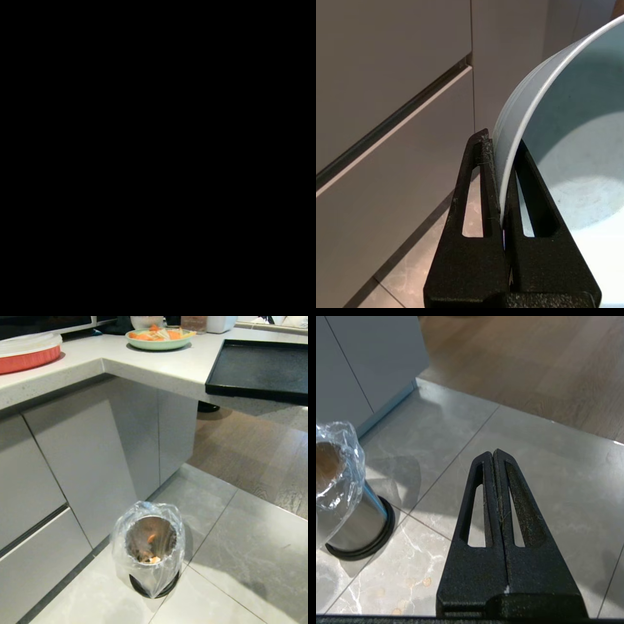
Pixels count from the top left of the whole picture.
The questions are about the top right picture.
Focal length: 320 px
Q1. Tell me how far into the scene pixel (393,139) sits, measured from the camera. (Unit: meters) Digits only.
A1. 0.499

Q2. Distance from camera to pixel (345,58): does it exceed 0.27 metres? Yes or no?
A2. yes

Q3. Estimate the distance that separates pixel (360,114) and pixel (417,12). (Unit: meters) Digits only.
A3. 0.152

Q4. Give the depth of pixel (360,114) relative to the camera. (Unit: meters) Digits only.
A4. 0.417

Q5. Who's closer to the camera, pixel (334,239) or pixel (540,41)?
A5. pixel (334,239)

